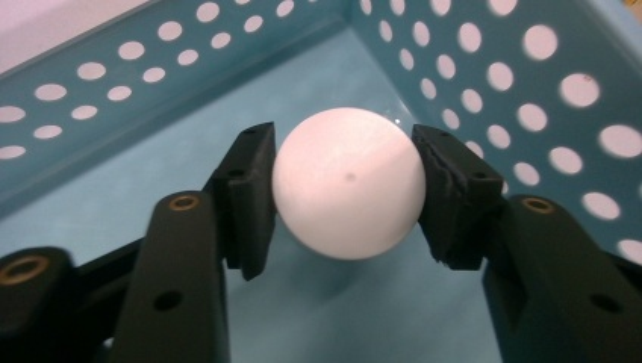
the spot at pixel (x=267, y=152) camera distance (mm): 97
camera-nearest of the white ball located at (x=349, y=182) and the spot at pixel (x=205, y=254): spot at pixel (x=205, y=254)
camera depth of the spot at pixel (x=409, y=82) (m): 0.137
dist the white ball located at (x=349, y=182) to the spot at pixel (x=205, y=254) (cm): 4.0
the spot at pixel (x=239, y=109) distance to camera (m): 0.146
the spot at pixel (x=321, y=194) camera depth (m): 0.085
